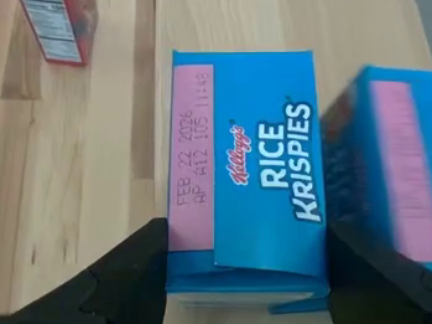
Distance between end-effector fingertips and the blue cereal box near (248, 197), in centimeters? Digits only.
1.4
